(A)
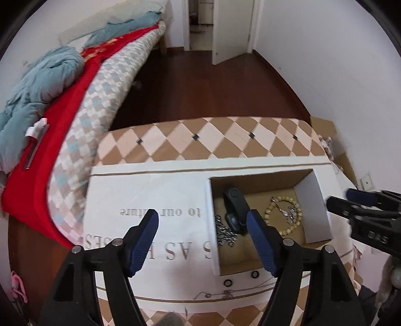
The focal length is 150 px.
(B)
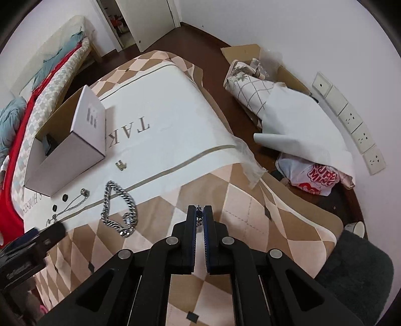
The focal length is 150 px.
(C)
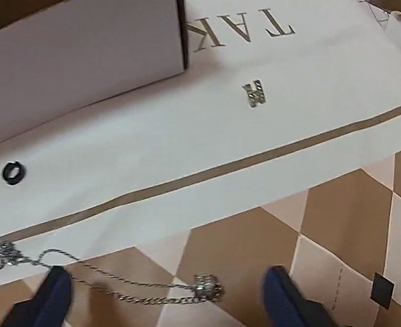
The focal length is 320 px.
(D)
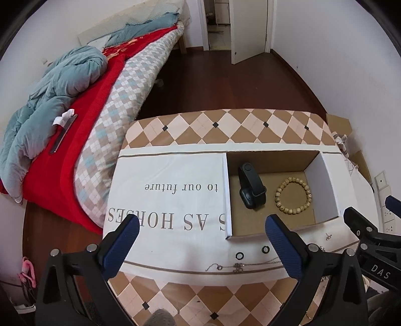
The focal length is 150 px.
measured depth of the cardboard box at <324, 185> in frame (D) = 203 millimeters
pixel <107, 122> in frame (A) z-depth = 395 millimeters
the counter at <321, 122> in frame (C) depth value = 167 millimeters
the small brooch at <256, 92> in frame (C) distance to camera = 174 millimeters
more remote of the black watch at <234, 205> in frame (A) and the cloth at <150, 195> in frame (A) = The cloth
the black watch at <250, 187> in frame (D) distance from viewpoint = 223 millimeters
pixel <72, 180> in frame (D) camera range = 279 millimeters
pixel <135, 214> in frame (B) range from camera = 161 millimeters
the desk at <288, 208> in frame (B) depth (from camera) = 182 millimeters
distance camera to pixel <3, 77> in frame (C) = 127 millimeters
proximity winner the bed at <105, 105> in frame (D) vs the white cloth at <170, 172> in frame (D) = The white cloth
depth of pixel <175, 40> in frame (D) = 953 millimeters
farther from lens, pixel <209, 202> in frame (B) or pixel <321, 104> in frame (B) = Pixel <321, 104> in frame (B)
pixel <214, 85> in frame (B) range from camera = 841 millimeters
